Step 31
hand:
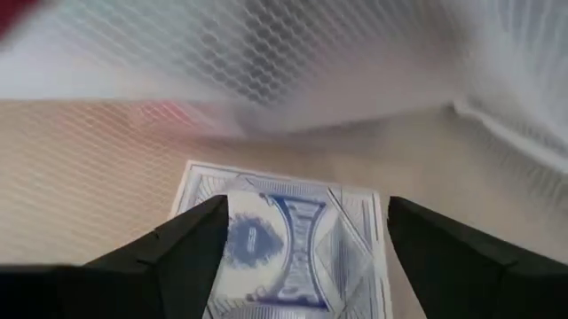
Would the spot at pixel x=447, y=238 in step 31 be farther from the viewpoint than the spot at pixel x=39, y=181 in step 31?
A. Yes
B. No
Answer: B
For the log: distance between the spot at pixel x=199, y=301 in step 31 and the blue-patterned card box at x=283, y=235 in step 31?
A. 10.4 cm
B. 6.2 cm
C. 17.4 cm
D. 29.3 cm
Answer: B
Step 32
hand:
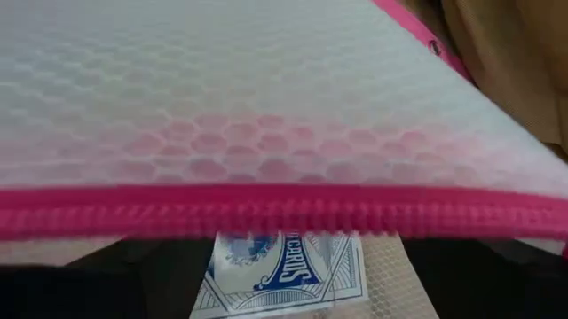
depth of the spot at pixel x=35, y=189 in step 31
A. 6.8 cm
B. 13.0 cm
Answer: B
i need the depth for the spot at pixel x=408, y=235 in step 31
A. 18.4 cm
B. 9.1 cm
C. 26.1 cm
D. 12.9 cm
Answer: B
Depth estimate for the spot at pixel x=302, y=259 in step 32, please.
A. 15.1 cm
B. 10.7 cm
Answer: A
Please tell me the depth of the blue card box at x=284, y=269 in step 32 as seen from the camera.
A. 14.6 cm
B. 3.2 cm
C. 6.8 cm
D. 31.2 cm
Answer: A
